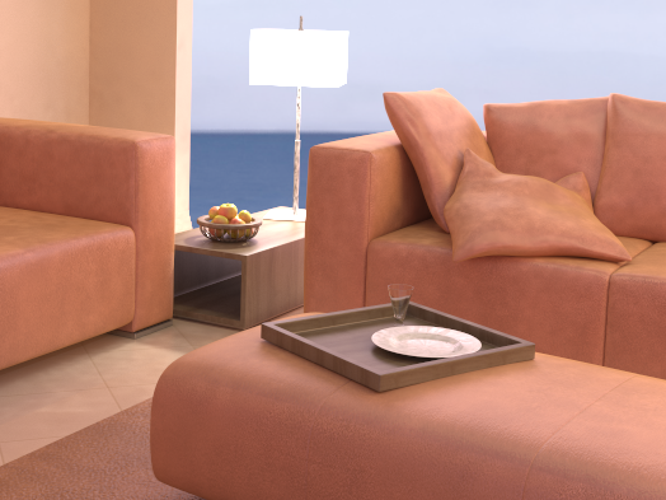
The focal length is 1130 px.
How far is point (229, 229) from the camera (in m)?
4.01
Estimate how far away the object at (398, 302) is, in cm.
266.0
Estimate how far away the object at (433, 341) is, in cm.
247.5
